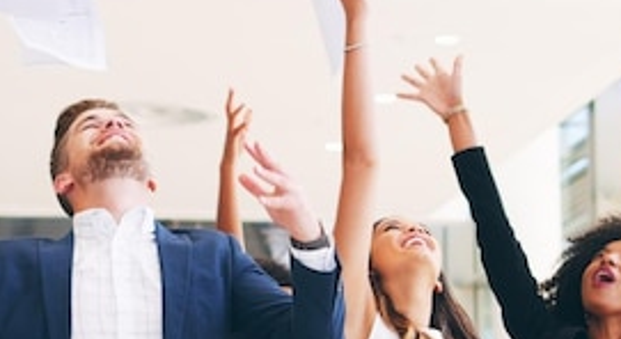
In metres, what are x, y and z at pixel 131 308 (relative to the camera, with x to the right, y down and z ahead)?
(-0.33, 0.26, 4.27)

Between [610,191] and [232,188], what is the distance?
14.4 meters

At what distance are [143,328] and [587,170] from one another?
15860 mm

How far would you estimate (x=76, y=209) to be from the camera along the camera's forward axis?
448cm

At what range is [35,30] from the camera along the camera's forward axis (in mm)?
4809

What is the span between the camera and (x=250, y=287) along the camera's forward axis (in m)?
4.33

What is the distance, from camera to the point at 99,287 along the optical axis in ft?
14.1

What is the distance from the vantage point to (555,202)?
15535 millimetres

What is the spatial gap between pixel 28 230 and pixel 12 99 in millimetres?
5383

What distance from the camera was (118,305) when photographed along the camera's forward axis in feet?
14.0

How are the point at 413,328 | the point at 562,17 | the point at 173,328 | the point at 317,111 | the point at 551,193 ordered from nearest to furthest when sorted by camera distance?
the point at 173,328
the point at 413,328
the point at 562,17
the point at 317,111
the point at 551,193

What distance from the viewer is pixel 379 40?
444 inches

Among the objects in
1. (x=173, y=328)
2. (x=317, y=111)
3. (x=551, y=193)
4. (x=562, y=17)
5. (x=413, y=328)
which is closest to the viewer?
(x=173, y=328)

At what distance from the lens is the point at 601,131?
19.6 meters

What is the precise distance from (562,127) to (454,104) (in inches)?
576

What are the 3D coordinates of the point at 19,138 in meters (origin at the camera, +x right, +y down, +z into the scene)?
(-1.76, -0.19, 13.75)

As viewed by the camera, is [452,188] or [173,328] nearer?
[173,328]

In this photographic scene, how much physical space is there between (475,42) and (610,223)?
17.4ft

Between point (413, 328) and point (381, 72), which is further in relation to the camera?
point (381, 72)

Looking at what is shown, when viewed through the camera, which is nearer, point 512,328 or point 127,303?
point 127,303

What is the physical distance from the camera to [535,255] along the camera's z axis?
15.1 metres

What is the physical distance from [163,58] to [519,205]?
14.4 ft

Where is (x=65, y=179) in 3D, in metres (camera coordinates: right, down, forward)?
(-0.48, 0.02, 4.46)
